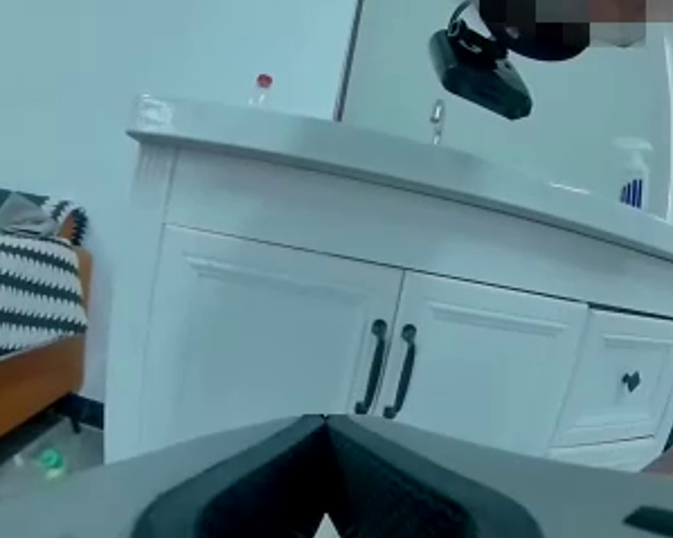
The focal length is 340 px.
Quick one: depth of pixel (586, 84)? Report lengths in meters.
Around 1.102 meters.
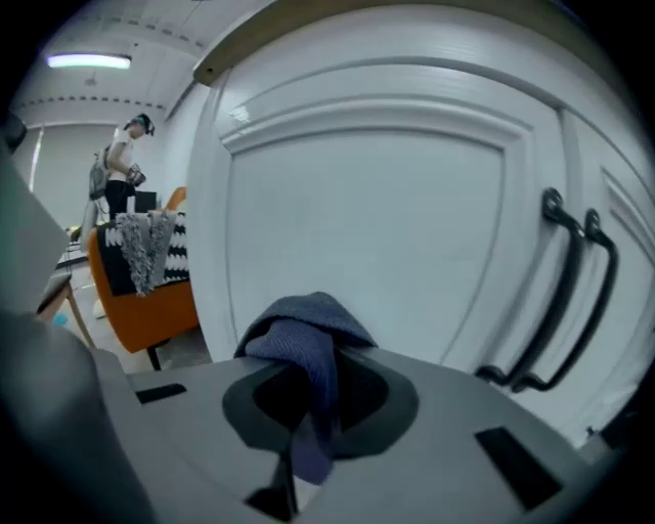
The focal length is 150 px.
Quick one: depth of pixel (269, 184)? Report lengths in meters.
Around 0.093 meters.
